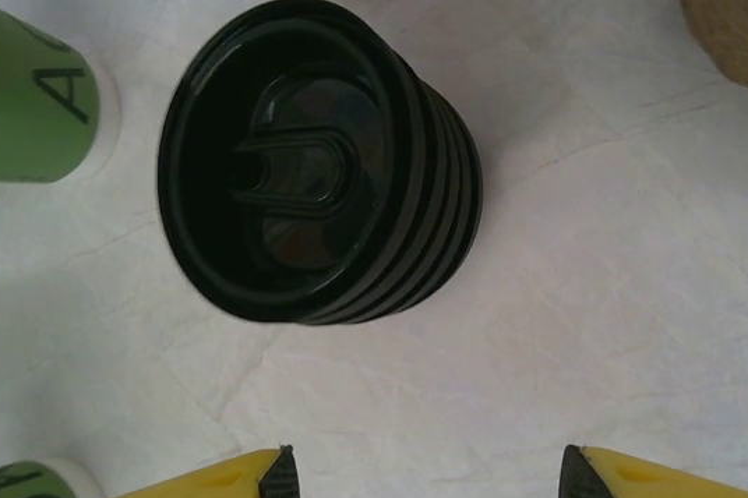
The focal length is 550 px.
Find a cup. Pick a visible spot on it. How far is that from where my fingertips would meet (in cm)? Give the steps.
Where the fingertips would meet: pixel (427, 476), depth ≈ 9.3 cm
Cup: pixel (49, 103), depth ≈ 21.9 cm
Ahead = object depth − fingertip depth = 21.9 − 9.3 = 12.6 cm
Right of the fingertips ≈ -15.1 cm
Down from the fingertips ≈ -10.2 cm
Total distance = √(ahead² + right² + down²) = √(12.6² + (-15.1)² + (-10.2)²) = 22.2 cm
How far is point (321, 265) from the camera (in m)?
0.171
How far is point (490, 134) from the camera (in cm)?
20.4
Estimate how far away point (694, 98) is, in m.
0.183
